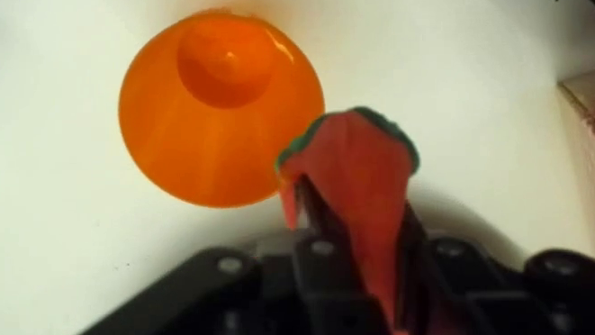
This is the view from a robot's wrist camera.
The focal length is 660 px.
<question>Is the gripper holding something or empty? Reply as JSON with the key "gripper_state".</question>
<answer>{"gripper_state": "holding something"}</answer>
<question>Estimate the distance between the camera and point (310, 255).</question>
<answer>12.7 cm.</answer>
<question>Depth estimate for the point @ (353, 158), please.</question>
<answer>It's 15.8 cm away.</answer>
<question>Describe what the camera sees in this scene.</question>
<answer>A dark gripper reaches in from the bottom edge, holding a soft-looking item with a contrasting trim. A round, shiny container sits beside it on a pale surface. Part of a brownish object shows at the right edge.</answer>
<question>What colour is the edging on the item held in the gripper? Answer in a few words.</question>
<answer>Dark green</answer>
